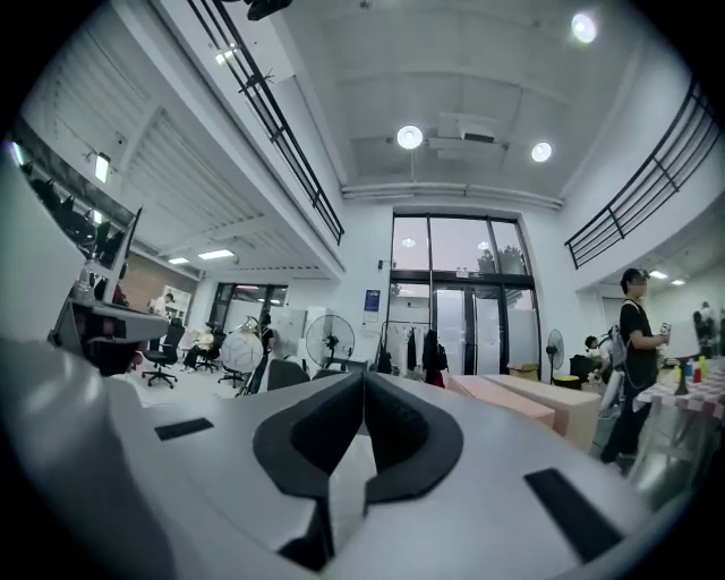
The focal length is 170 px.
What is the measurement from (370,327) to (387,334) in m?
0.372

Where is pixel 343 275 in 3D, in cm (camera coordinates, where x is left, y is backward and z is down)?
(49.4, -379.5, -28.3)

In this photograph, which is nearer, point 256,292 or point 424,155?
point 424,155

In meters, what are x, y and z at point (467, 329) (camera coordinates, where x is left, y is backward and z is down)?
(-2.096, -3.195, 0.841)

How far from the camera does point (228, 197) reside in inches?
70.27

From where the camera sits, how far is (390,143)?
3.472 meters

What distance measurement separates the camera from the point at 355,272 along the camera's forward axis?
3777 mm

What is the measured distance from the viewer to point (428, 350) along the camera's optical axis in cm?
270.2

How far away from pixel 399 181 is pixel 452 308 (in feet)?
11.698

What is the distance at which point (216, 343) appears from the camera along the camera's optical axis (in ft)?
10.875

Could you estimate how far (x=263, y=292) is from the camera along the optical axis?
14.569ft

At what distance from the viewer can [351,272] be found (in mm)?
3792

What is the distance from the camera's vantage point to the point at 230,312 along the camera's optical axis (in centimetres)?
445.6

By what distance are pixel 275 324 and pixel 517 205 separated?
21.714 feet

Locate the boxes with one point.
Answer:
(509, 397)

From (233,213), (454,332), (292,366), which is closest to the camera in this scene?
(292,366)

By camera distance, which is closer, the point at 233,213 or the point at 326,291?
the point at 233,213

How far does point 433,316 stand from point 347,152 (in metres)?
4.550
